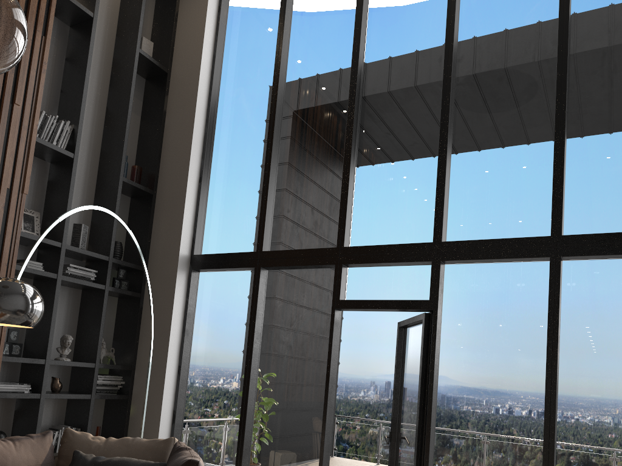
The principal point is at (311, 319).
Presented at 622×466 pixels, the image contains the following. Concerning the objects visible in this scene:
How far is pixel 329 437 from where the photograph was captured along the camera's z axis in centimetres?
452

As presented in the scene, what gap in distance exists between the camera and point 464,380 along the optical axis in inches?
159

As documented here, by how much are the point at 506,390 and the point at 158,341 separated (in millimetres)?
3275

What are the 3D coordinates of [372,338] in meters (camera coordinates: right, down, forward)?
(2.67, 0.81, 23.00)

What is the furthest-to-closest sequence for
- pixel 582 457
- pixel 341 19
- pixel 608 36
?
pixel 341 19
pixel 608 36
pixel 582 457

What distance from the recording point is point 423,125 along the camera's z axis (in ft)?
14.8

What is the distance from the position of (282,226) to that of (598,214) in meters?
2.66

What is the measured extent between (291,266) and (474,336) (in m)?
1.75

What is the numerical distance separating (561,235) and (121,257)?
13.2ft

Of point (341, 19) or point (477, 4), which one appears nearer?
point (477, 4)

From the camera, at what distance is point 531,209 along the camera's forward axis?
13.1 ft

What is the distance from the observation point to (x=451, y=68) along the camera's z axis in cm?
434

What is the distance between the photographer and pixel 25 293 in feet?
7.89

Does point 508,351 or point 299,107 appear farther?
point 299,107

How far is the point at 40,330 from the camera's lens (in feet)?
15.2

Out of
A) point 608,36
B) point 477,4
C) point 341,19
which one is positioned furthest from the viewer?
point 341,19

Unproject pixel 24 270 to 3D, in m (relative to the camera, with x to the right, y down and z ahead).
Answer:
(-2.35, -0.40, 4.37)

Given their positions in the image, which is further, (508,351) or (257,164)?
(257,164)

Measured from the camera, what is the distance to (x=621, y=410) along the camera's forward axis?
3528 millimetres

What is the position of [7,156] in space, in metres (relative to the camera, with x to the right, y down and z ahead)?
(-2.32, -1.24, 4.06)

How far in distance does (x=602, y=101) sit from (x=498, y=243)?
124cm

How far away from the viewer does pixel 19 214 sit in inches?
164

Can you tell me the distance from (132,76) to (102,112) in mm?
473
